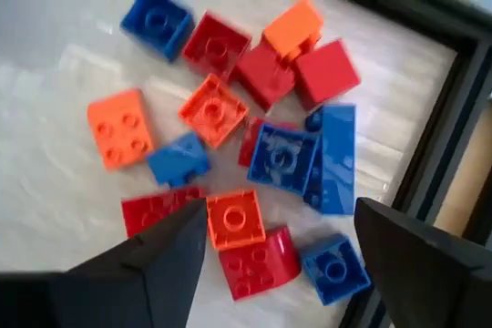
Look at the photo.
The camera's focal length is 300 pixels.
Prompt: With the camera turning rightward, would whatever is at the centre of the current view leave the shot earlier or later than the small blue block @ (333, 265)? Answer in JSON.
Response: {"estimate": "earlier"}

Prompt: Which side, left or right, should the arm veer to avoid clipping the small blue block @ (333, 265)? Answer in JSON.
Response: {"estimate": "left"}

